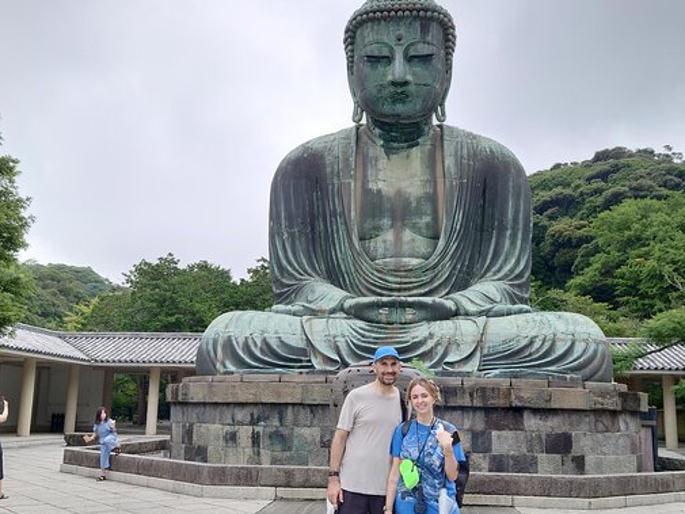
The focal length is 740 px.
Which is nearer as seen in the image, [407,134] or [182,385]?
[182,385]

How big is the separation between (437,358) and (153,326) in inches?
958

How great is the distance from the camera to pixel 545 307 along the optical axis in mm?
34496

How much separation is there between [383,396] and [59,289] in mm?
59614

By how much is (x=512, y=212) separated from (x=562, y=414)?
137 inches

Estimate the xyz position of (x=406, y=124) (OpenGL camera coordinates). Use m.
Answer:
(0.91, 1.90, -10.57)

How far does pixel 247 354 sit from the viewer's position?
888 cm

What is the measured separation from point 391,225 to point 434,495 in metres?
7.23

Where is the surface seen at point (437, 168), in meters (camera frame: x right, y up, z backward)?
(1.36, 1.26, -10.56)

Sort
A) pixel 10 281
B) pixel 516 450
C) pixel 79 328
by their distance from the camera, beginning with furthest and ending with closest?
pixel 79 328
pixel 10 281
pixel 516 450

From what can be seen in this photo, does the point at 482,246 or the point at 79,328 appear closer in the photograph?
the point at 482,246

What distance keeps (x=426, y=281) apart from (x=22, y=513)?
5462 millimetres

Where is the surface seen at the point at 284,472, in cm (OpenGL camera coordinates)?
(-58, -215, -732)

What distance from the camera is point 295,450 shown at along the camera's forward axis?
7949 mm

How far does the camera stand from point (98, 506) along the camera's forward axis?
267 inches

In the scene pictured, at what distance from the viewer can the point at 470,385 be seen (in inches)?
309

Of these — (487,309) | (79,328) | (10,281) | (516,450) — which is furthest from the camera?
(79,328)

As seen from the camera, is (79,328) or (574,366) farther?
(79,328)

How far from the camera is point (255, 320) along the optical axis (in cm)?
912

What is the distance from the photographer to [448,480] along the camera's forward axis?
333 centimetres

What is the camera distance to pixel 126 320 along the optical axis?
104ft

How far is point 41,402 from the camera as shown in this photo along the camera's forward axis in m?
26.9

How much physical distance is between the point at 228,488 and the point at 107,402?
855 inches
